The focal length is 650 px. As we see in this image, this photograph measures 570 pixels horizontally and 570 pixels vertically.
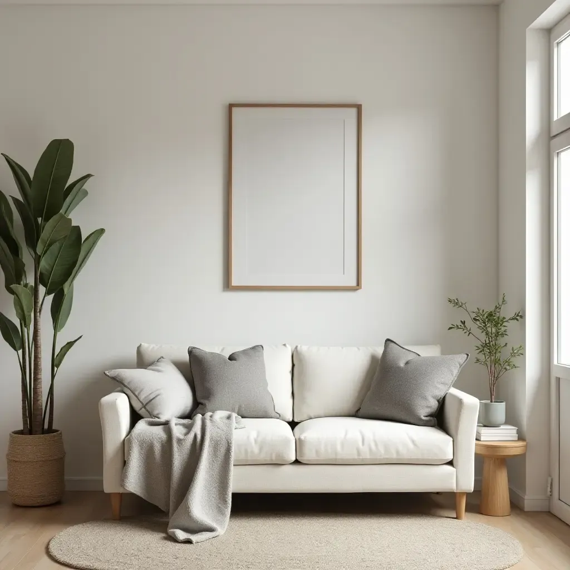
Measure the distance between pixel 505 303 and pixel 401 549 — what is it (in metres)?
1.72

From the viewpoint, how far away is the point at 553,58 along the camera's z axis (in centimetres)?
360

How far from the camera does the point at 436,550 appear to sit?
2.86 meters

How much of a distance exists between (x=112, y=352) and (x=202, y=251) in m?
0.84

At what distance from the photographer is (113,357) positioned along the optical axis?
13.2ft

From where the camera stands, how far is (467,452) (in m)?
3.23

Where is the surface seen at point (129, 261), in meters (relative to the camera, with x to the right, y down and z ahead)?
(-0.97, -0.15, 4.04)

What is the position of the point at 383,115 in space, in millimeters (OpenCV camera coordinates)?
(619, -1068, 4102)

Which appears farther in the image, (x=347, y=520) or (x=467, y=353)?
(x=467, y=353)

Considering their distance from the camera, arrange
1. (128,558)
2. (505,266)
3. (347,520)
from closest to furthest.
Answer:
(128,558) → (347,520) → (505,266)

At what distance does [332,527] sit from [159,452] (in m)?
0.91

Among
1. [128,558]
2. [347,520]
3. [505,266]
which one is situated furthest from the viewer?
[505,266]

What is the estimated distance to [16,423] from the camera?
13.2 feet

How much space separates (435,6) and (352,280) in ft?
5.93

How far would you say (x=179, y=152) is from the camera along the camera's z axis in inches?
160

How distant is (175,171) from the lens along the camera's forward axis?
13.3 ft

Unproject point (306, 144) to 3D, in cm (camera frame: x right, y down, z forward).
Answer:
(14, -88, 407)

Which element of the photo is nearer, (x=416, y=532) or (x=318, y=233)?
(x=416, y=532)

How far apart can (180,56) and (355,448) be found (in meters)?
2.60

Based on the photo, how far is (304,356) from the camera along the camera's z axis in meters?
3.83

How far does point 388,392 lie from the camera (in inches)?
138

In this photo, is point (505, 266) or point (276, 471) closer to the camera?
point (276, 471)

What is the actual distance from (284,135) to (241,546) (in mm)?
2412
